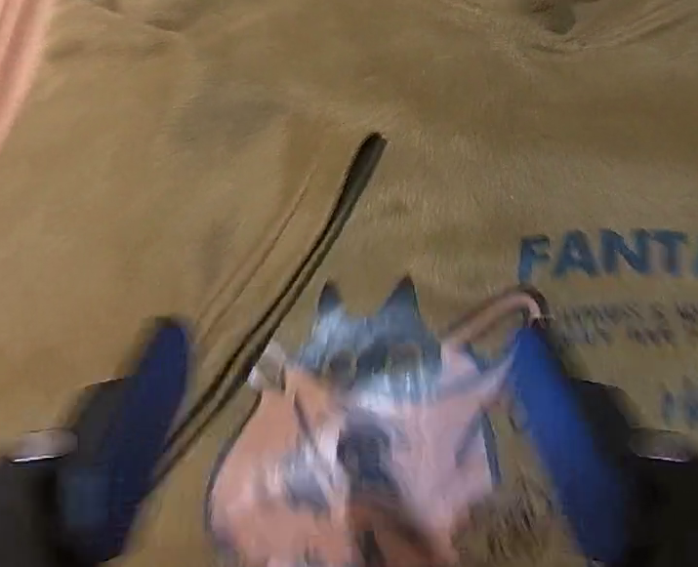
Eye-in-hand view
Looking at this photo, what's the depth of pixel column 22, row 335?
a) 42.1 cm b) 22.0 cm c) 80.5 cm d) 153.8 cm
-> b
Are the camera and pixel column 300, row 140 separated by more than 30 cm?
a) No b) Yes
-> a
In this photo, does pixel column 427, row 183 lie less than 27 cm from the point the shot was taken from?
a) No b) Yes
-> b
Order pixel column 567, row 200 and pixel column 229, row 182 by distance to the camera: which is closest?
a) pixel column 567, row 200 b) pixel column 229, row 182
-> a
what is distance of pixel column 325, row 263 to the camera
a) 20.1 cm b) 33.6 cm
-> a
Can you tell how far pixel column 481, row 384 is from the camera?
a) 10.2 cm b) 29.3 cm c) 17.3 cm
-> c
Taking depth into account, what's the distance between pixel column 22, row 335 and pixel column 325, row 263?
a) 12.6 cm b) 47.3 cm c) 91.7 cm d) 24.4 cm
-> a
